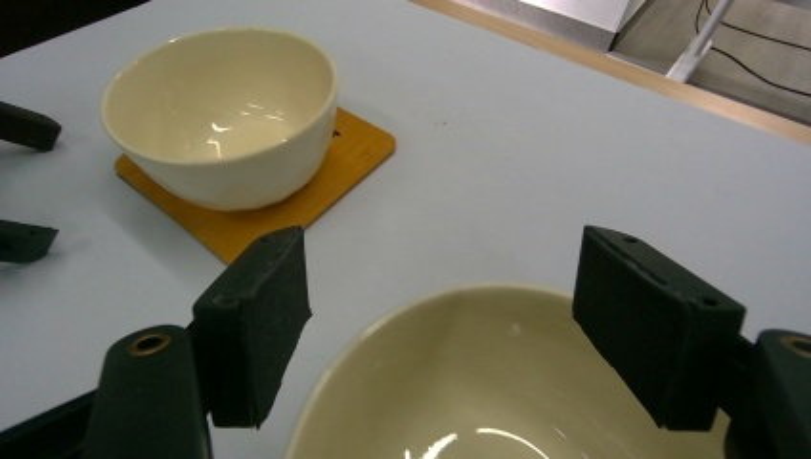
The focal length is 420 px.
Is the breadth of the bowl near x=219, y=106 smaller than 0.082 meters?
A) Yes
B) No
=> B
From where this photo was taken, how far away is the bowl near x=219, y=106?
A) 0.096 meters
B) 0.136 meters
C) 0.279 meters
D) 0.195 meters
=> C
